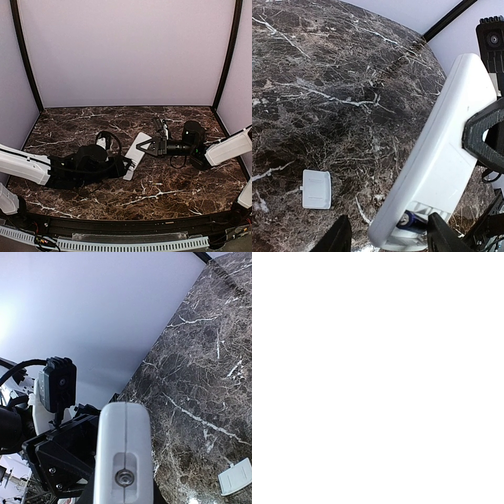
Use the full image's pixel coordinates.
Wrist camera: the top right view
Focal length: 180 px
Q1. Estimate the distance between the fingertips and the small flat white cover located at column 316, row 189. Give it in millimetres.
A1. About 147 millimetres.

